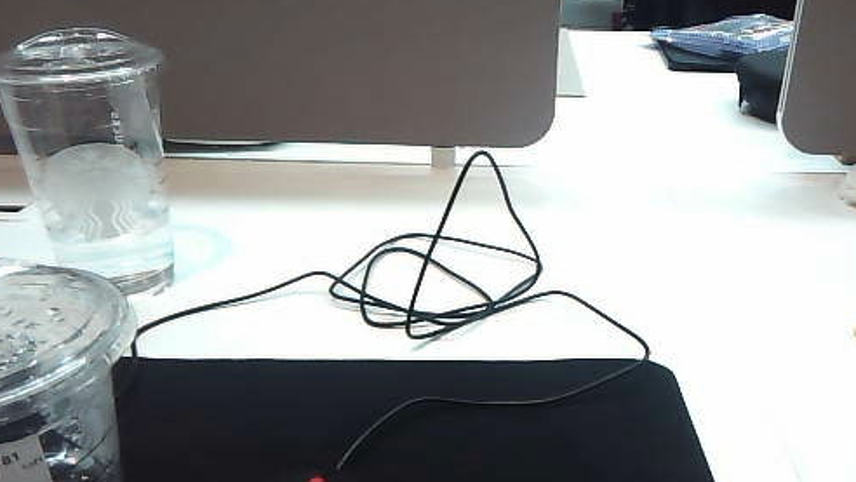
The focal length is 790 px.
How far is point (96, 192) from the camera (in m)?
0.46
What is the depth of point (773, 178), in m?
0.71
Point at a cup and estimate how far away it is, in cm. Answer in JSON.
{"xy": [77, 87], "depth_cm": 42.4}
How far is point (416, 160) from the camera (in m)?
0.74
